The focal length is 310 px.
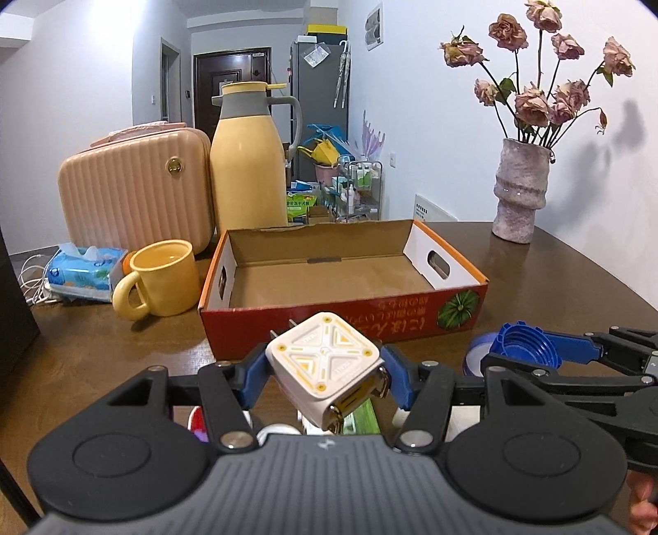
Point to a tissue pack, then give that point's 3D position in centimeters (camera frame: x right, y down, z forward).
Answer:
[86, 270], at (-37.7, -0.7, 37.3)

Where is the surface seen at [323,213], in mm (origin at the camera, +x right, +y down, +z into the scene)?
(-32, -467, 2308)

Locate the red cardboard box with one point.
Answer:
(341,313)

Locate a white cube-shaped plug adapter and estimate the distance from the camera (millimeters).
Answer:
(325, 362), 127 millimeters

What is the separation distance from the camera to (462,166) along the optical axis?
1174 mm

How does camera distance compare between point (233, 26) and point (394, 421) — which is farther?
point (233, 26)

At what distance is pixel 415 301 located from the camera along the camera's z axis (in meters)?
0.32

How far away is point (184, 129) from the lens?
1.464ft

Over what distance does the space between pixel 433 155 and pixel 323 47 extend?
199.2cm

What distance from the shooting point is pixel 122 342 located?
1.092ft

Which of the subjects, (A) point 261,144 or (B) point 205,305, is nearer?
(B) point 205,305

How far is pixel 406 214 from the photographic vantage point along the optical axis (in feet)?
5.91

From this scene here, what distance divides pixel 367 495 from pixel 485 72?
130.6 centimetres

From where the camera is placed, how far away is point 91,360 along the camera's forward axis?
29.5 cm

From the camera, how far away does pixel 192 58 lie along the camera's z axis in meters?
3.47

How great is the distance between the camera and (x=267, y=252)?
1.664 ft

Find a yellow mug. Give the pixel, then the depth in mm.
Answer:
[165, 278], 361 mm

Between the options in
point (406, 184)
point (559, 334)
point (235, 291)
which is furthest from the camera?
point (406, 184)

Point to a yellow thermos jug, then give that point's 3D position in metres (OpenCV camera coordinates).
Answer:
[247, 161], at (-0.135, -0.190, 0.477)

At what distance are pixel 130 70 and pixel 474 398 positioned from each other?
3.00 meters

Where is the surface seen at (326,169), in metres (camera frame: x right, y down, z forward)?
(-0.015, -0.934, 2.628)

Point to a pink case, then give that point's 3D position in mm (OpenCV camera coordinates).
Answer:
(136, 194), at (-332, -140, 446)

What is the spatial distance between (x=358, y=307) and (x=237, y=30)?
4.95 m
